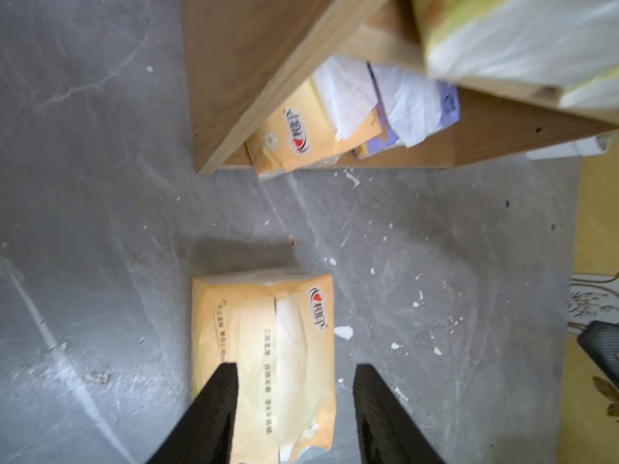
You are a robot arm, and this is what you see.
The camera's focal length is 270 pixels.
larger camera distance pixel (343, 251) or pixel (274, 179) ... pixel (343, 251)
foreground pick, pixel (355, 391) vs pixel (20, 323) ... pixel (355, 391)
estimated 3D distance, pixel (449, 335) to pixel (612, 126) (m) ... 0.26
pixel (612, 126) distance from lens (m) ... 0.24
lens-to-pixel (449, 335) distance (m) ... 0.37
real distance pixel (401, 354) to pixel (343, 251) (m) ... 0.14
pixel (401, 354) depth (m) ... 0.33
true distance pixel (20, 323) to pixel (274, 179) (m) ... 0.19
